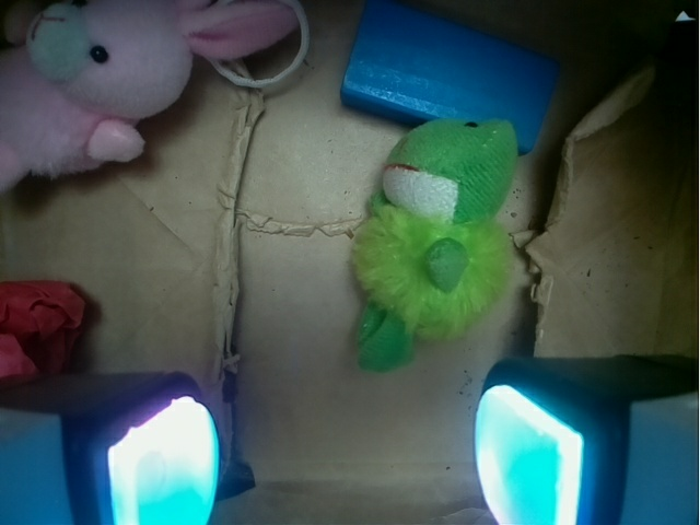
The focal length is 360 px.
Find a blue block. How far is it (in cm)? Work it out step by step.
Position in the image: (447, 71)
Edge pixels: (354, 47), (546, 108)
Apparent size = √((546 - 354)² + (108 - 47)²) = 201 px
Actual size ≈ 6.2 cm
Distance = focal length × actual size / apparent size = 360 × 6.2 / 201 = 11.1 cm
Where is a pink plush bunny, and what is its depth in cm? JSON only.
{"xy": [100, 71], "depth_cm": 8.1}
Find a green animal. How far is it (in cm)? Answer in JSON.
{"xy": [436, 245], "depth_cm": 8.6}
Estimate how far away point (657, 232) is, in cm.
11.8
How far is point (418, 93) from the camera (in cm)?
10.7
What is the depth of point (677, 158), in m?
0.11
